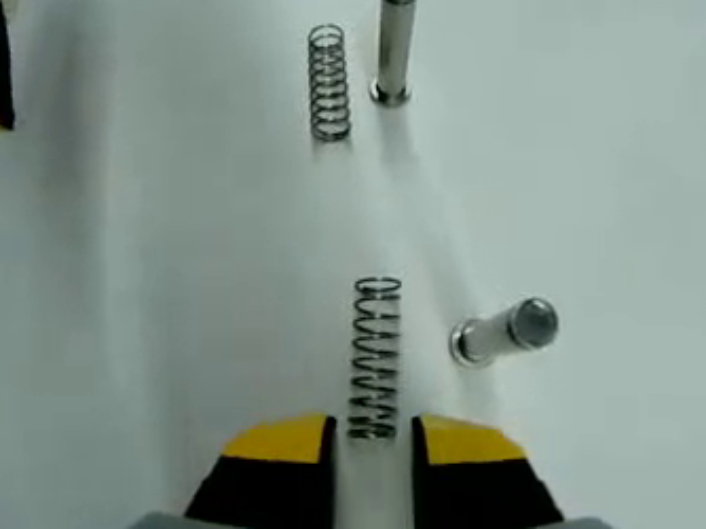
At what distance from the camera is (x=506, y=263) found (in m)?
0.155

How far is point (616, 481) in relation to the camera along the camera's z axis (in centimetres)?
13.2

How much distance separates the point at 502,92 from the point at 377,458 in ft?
0.503

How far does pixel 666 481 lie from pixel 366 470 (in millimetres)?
120

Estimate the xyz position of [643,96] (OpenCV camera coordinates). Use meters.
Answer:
(0.143, -0.079, 0.174)

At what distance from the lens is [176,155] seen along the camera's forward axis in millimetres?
168

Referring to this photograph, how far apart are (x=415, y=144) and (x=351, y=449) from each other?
114 millimetres

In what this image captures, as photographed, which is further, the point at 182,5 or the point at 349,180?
the point at 182,5

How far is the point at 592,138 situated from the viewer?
168 millimetres

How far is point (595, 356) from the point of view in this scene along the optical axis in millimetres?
145

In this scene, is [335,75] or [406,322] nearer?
[406,322]

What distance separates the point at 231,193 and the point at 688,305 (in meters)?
0.192

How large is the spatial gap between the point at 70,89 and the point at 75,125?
0.083 ft

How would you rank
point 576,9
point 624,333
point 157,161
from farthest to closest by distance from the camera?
point 576,9 → point 157,161 → point 624,333

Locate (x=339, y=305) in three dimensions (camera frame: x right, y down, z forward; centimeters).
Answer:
(-0.5, 1.4, 15.2)

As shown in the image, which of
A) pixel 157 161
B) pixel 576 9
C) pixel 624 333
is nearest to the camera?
pixel 624 333

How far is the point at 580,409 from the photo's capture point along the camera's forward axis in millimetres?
140

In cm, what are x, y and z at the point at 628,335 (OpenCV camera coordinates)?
(10.4, 3.0, 14.6)

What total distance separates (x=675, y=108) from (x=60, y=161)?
301 mm

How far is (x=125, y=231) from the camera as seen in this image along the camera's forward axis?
160mm

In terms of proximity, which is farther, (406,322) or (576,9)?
(576,9)

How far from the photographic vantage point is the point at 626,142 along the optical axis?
0.167m

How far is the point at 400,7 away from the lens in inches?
4.72
